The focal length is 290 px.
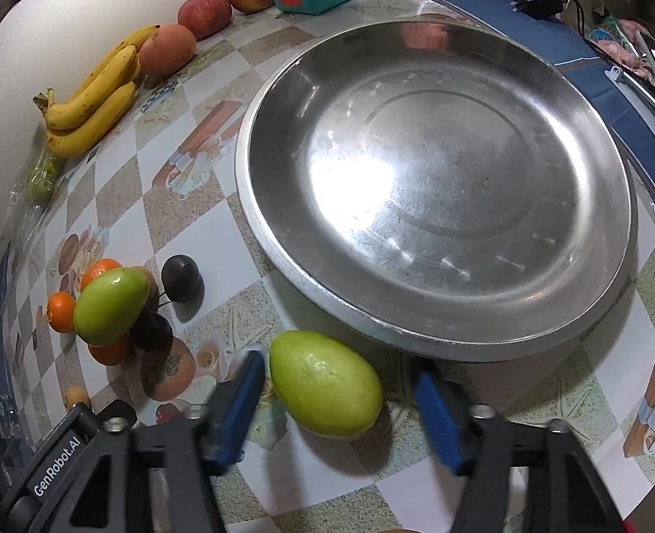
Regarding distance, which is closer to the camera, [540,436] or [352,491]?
[540,436]

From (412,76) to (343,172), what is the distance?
0.333 feet

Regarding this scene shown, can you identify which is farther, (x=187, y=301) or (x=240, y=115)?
(x=240, y=115)

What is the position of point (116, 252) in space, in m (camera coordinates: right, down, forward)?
(-0.173, -0.015, 0.186)

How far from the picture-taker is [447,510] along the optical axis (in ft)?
0.309

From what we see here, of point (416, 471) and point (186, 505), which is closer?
point (186, 505)

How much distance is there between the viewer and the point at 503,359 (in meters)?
0.085

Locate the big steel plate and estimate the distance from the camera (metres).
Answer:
(290, 261), 0.114 metres

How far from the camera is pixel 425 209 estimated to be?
0.141 m

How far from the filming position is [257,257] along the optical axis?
0.507 ft

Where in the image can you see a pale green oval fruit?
[325, 384]

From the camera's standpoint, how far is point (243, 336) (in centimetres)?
14.4

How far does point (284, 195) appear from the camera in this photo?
14.1cm

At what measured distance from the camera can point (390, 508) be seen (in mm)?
102

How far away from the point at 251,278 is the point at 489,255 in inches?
5.00

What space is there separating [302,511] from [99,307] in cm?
15.2

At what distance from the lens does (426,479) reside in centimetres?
10.4

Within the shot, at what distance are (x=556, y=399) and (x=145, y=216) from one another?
29.4 centimetres

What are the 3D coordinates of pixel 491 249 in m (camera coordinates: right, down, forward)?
(0.084, -0.010, 0.128)
